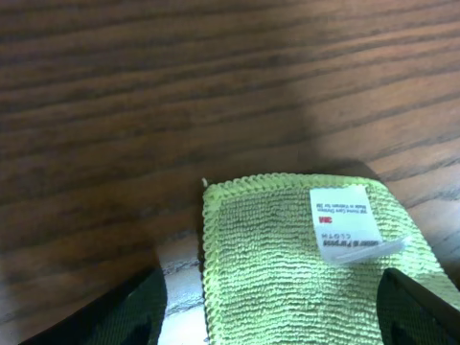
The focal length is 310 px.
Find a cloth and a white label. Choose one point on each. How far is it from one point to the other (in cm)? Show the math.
Cloth: at (284, 298), depth ≈ 10.3 cm
White label: at (346, 229), depth ≈ 10.8 cm
Gap across the image ≈ 3.1 cm
Depth gap = 10.8 - 10.3 = 0.5 cm
Straight-line distance = √(gap across the image² + depth gap²) = √(3.1² + 0.5²) = 3.1 cm
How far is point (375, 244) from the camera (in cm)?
10.8
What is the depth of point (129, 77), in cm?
8.8
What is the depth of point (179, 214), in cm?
9.8
